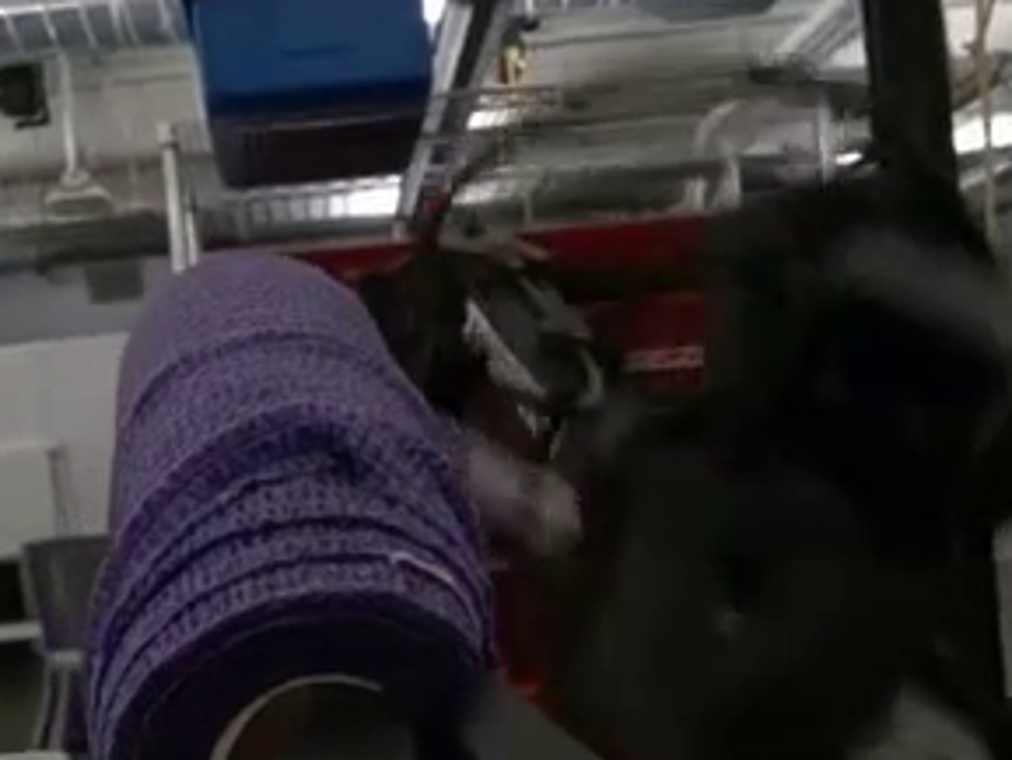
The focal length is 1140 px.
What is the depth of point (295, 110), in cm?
200.1
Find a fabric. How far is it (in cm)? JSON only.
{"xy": [295, 572], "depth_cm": 9.4}
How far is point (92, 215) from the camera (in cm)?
483.3
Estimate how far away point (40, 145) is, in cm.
465.2
